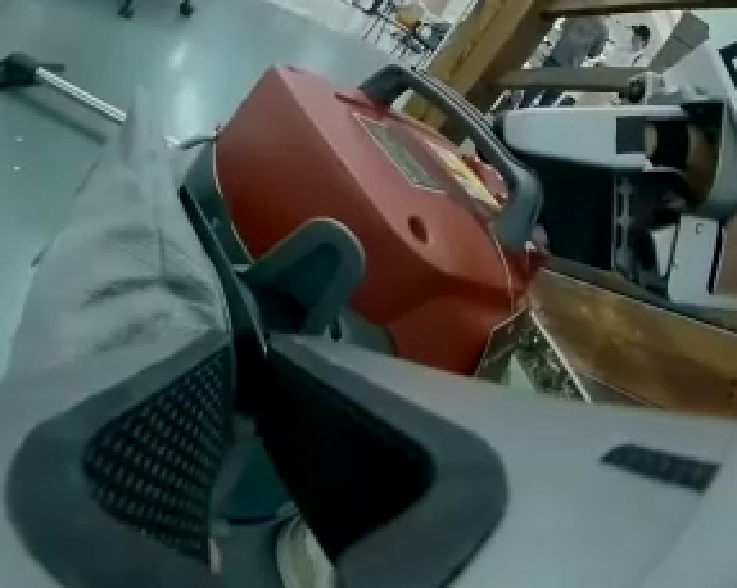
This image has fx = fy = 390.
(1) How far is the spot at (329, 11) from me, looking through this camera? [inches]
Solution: 165.0 inches
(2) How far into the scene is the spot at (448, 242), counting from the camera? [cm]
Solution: 17.0 centimeters
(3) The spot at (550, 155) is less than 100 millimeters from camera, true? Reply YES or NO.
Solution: NO
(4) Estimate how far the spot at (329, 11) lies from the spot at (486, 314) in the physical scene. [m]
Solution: 5.432 meters
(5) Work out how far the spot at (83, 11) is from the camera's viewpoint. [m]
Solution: 0.743 meters
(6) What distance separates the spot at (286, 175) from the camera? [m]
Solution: 0.159 meters
